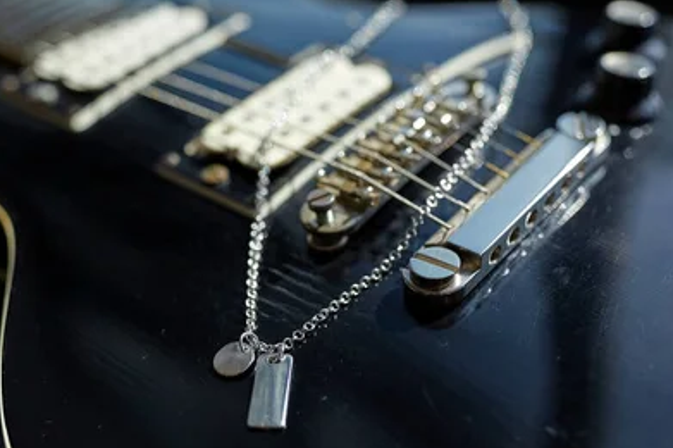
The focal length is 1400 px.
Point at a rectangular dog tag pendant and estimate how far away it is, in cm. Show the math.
Position in the image: (271, 393)
Endpoints: (264, 428), (284, 355)
Span in pixels = sqrt((284 - 264)^2 + (428 - 355)^2) = 76 px
Physical span: about 2.1 cm
Depth = focal length * physical span / span in pixels = 1400 * 2.1 / 76 = 38.7 cm
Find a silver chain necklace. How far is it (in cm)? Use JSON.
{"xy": [281, 350], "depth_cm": 40.2}
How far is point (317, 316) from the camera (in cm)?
41.1
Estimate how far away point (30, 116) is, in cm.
50.7
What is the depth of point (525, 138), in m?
0.466
